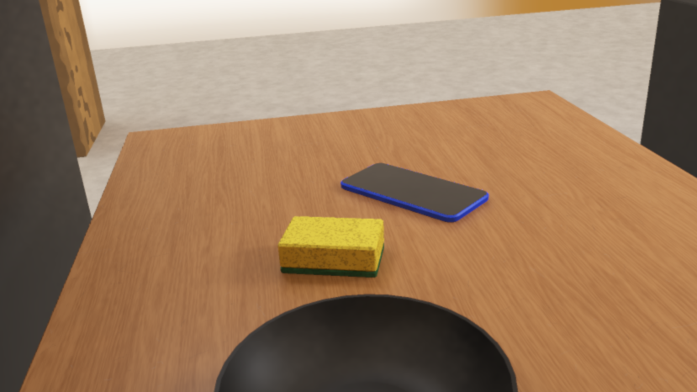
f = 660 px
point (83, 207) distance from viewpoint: 102 centimetres
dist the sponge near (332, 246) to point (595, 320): 23 centimetres
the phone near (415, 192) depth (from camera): 73 centimetres
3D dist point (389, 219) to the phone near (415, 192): 6 centimetres
